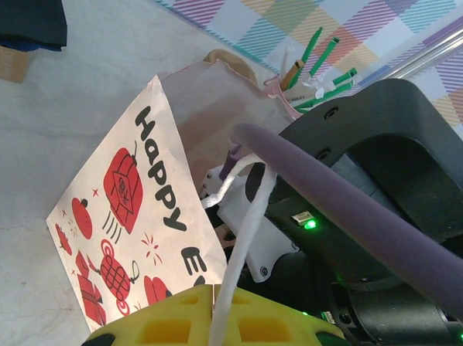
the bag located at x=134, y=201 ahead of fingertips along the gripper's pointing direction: 4.0 inches
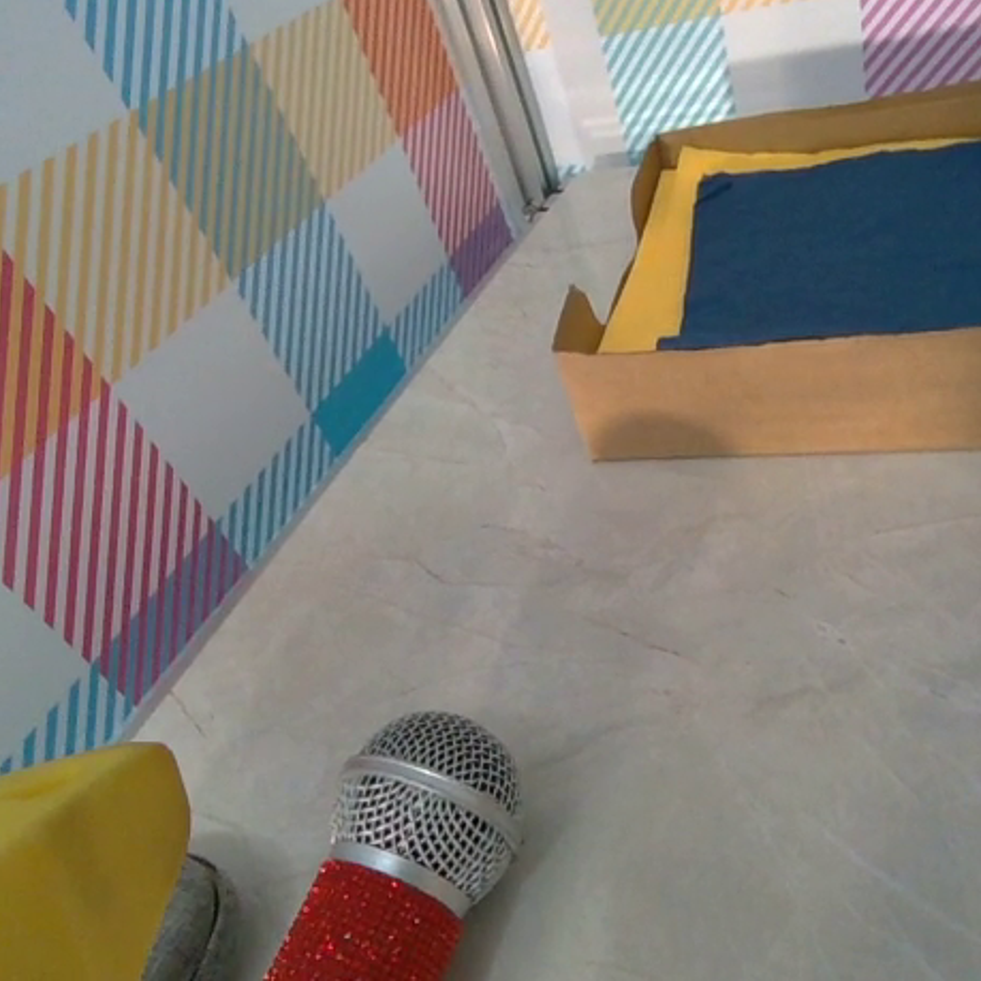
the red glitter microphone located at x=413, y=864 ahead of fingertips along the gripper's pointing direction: 2.7 inches
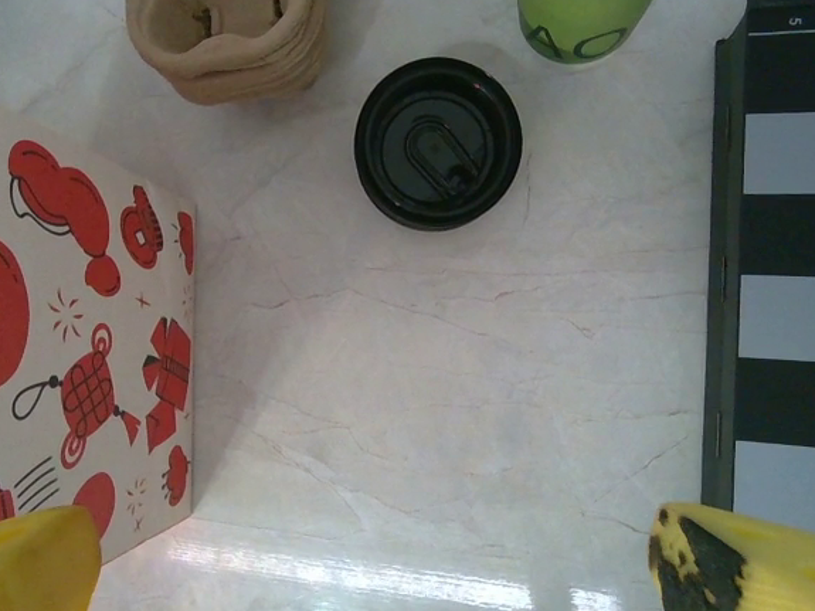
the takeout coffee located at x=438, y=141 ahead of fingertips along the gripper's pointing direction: 10.4 inches
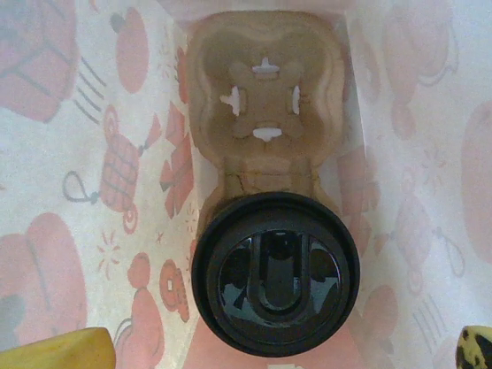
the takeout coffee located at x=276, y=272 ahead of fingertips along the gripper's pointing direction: 2.8 inches
